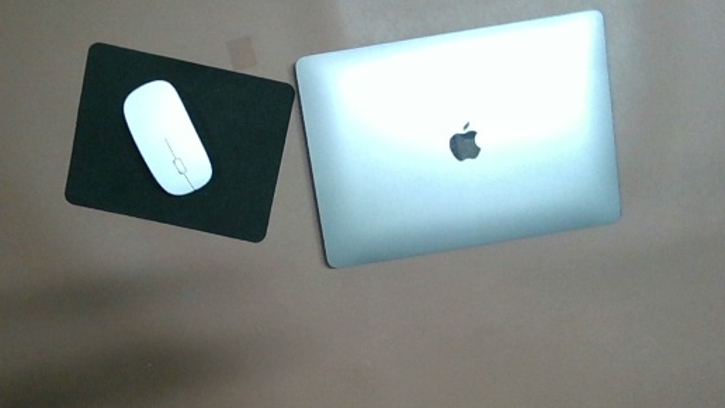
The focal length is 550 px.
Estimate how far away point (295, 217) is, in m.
0.551
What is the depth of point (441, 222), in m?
0.549
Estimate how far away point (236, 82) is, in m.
0.532
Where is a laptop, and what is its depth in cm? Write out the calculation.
Location: (462, 139)
Edges: (310, 164), (611, 115)
Apparent span = √((611 − 310)² + (164 − 115)²) = 305 px
True span ≈ 30.4 cm
Distance from the camera = focal length × true span ÷ apparent span = 550 × 30.4 ÷ 305 = 54.8 cm
